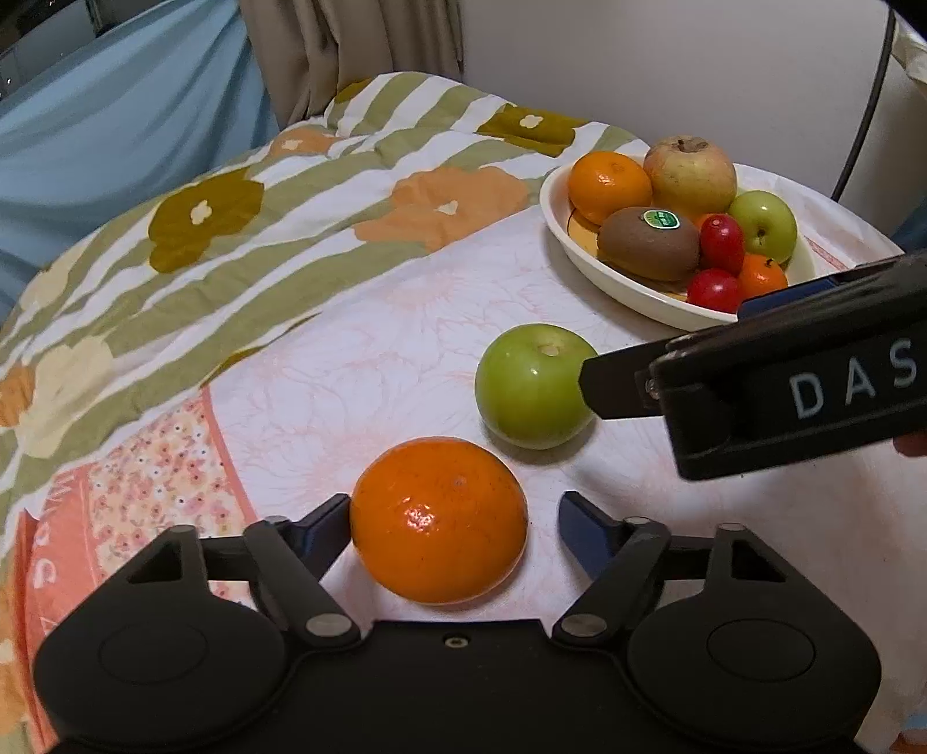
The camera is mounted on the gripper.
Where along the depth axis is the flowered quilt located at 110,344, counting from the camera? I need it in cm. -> approx. 50.8 centimetres
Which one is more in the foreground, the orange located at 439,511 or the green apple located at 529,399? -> the orange
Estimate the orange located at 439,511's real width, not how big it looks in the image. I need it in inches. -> approx. 2.3 inches
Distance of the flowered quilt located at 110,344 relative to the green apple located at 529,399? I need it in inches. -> approx. 26.3 inches
